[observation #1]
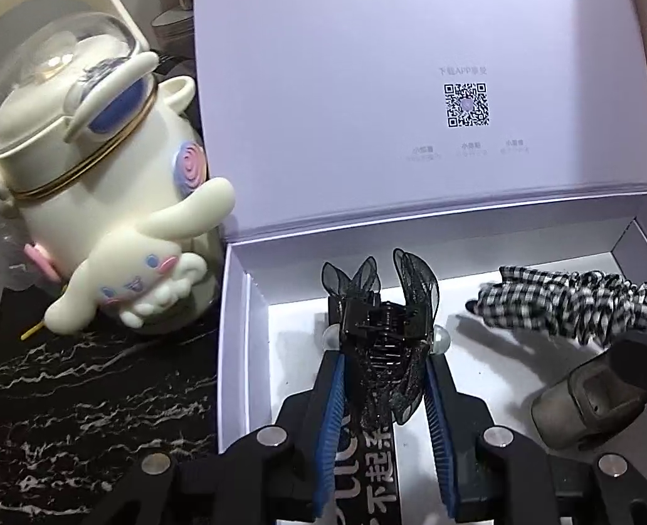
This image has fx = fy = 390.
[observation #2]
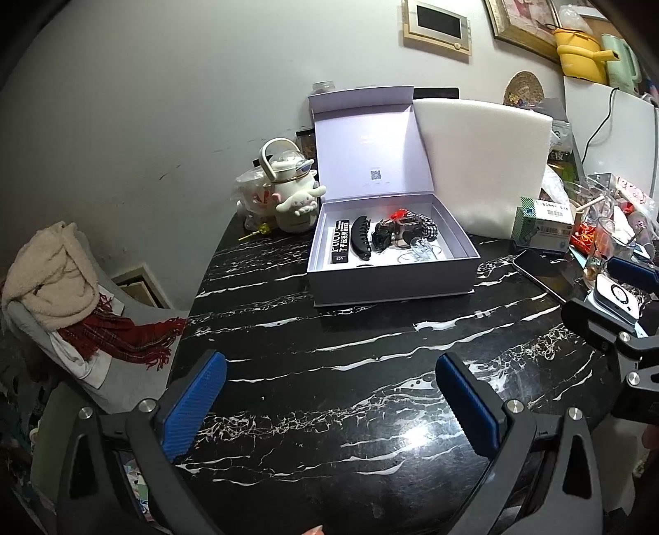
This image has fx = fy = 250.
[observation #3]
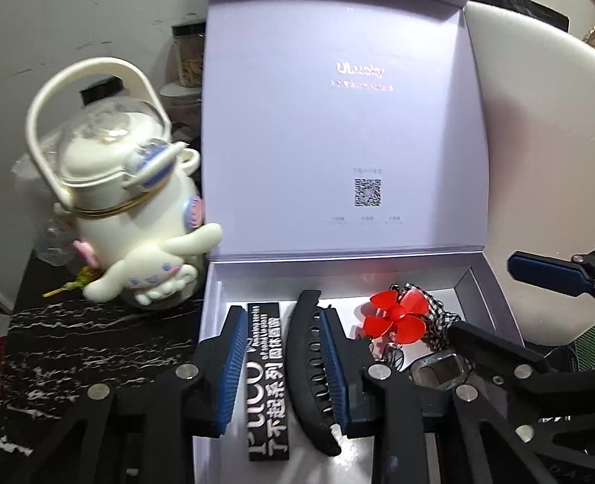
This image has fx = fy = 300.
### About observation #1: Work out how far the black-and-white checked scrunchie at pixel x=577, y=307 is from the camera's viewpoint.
0.128 m

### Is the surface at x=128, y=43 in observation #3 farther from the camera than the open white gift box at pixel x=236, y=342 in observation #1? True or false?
true

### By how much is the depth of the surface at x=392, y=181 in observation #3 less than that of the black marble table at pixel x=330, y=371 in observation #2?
0.062 m

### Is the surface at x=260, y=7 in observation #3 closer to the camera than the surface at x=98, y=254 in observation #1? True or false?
false

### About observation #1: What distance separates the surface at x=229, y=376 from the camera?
0.137 m

